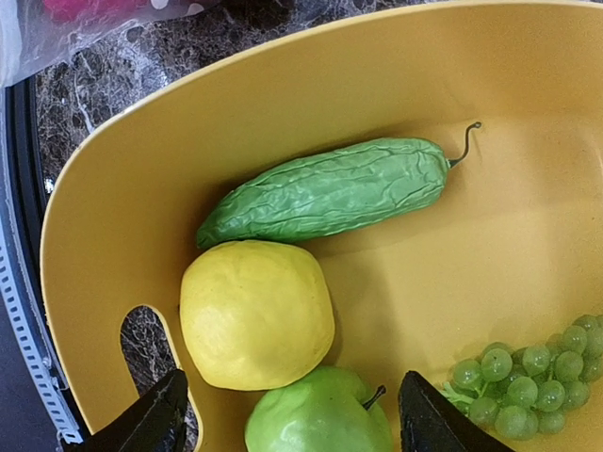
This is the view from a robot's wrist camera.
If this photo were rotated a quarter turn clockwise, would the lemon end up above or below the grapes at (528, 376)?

above

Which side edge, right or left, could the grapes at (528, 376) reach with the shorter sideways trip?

right

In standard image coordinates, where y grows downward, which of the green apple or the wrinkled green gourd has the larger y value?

the green apple

